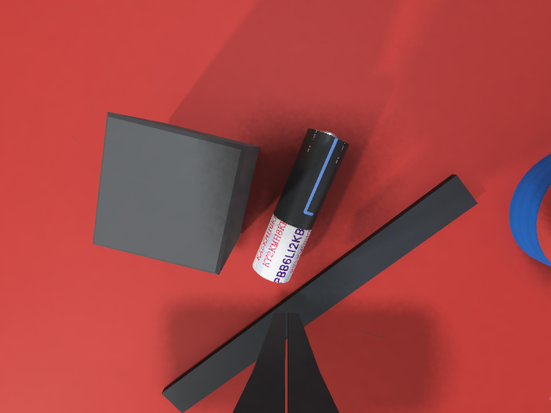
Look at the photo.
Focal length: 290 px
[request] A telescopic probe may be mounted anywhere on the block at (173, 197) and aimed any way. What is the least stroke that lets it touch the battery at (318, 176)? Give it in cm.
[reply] 1
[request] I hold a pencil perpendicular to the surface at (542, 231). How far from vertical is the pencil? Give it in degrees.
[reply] 90
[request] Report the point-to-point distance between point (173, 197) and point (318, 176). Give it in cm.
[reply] 5
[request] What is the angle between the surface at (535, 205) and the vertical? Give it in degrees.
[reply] 1
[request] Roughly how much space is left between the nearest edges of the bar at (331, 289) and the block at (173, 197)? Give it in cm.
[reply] 4
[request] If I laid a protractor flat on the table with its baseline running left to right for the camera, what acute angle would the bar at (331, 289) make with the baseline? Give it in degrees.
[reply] 40
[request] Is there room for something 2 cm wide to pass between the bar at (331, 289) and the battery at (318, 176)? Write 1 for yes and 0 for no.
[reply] 0
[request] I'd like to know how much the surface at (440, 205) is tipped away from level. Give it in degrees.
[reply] 0
